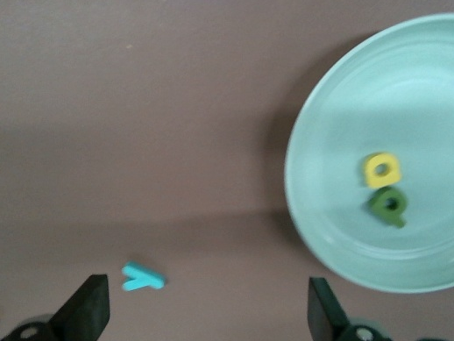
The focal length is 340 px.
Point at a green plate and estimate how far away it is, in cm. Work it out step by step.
Location: (443, 81)
Endpoints: (397, 24), (397, 292)
Size in the image = 292 - 24 = 268 px
Real size ~ 19.4 cm
Depth = focal length * real size / size in the image = 340 * 19.4 / 268 = 24.6 cm
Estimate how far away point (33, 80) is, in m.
0.24
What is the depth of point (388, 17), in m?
0.23
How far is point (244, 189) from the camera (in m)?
0.26
